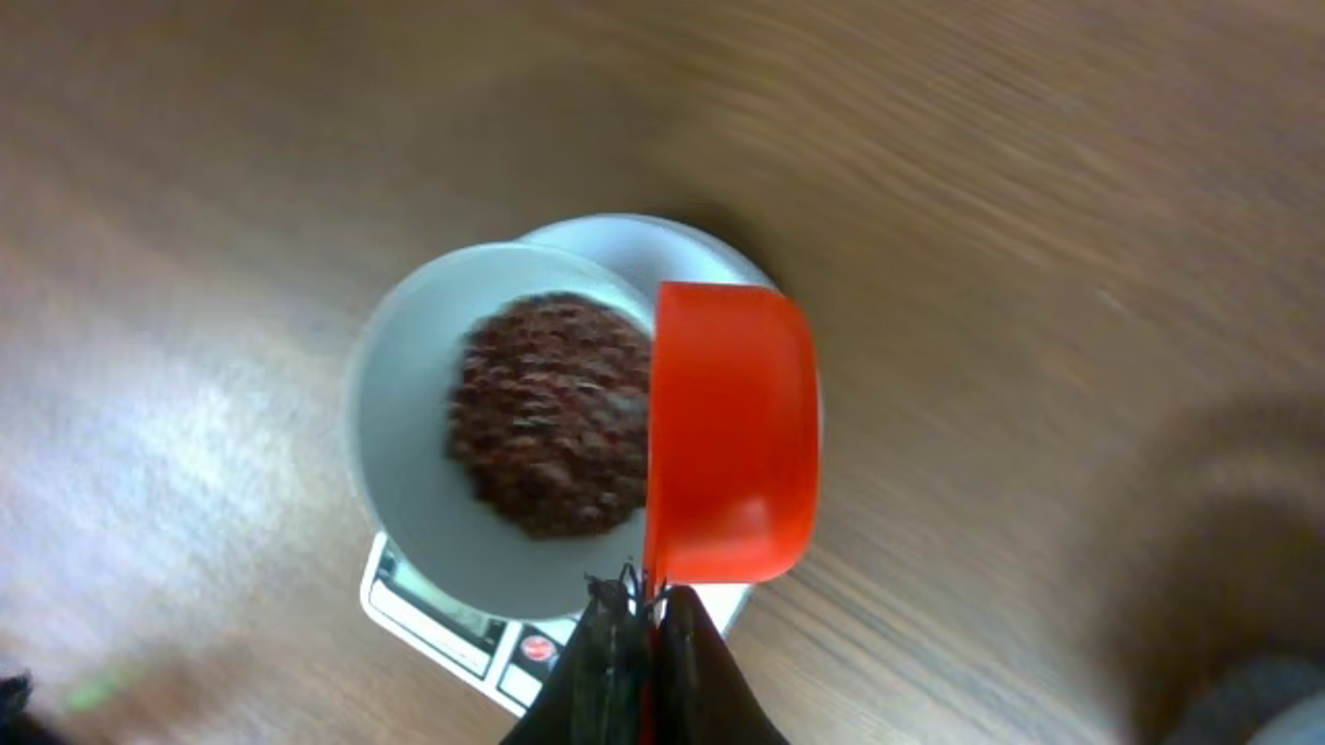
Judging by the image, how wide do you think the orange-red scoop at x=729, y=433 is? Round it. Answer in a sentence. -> It measures about 3 centimetres.
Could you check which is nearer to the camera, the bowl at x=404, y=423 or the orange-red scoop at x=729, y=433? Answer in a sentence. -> The orange-red scoop is the nearer one.
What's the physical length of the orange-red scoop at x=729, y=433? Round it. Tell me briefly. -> around 5 centimetres
